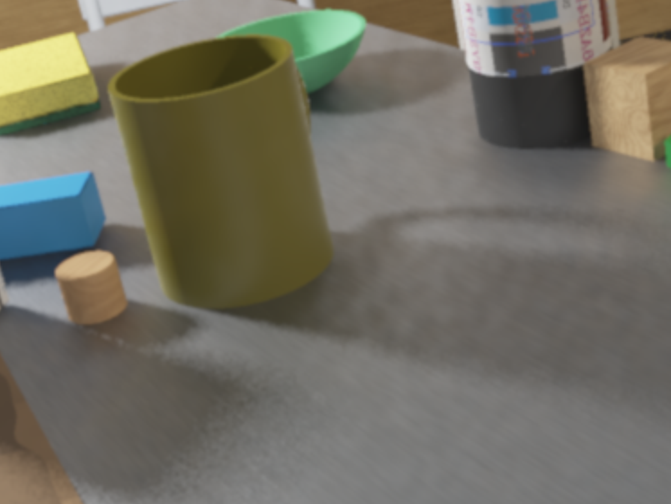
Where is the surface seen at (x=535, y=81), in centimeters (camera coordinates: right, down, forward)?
(10.1, -8.6, 72.3)

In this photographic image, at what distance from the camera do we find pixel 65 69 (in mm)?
946

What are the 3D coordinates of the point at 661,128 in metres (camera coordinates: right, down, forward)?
(0.158, -0.060, 0.695)

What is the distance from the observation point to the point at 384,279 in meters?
0.636

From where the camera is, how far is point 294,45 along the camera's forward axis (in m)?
0.940

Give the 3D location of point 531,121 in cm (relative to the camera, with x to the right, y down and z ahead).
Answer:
(10.0, -6.7, 73.3)

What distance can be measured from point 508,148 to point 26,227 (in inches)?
9.92

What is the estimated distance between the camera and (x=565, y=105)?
72.8cm

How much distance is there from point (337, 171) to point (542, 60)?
0.124 metres

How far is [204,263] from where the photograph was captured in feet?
2.072

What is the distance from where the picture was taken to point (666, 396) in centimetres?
51.0

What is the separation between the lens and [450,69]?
2.884 ft

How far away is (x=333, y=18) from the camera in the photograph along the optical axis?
3.047ft

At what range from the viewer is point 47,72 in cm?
94.6
